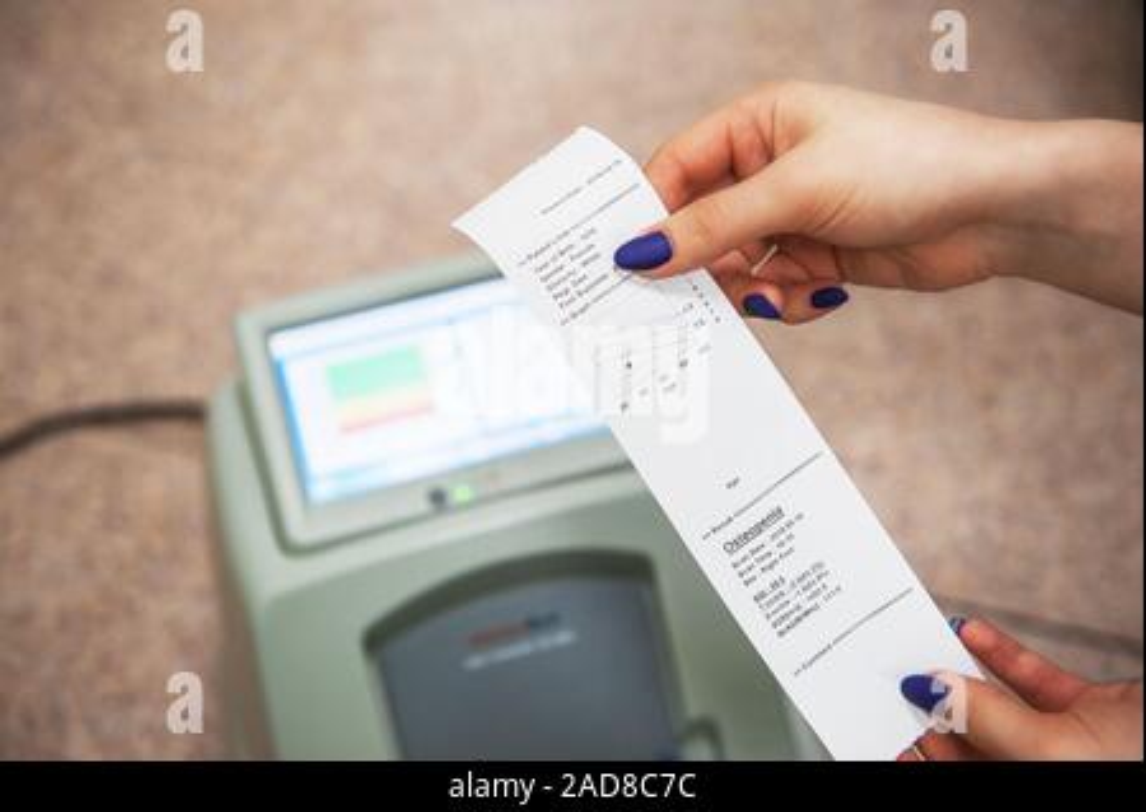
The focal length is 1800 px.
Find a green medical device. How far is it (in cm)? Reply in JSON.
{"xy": [454, 548], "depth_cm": 76.6}
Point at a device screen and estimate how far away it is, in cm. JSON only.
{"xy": [421, 390], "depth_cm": 76.8}
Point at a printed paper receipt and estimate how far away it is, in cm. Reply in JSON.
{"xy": [721, 451], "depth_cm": 59.4}
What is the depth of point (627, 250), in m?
0.59
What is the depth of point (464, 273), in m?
0.78
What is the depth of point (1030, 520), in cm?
100.3
